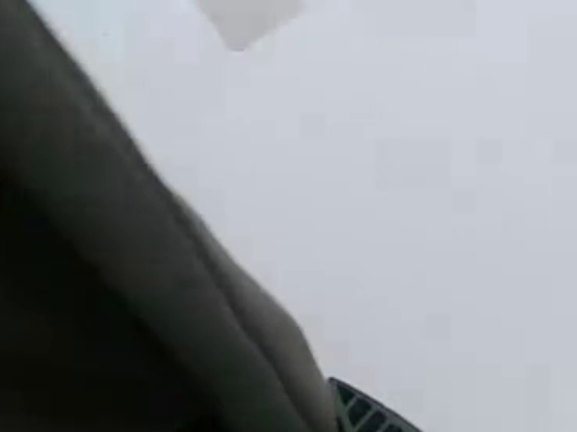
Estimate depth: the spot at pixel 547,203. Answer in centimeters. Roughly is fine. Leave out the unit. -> 32
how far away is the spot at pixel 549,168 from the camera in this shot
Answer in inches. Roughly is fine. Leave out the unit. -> 12
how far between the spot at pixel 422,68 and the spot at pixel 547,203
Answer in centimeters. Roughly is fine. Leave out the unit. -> 8
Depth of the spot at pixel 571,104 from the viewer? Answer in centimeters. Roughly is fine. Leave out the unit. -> 32
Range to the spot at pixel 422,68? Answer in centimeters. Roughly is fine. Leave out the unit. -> 32
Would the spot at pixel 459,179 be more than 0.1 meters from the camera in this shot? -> yep
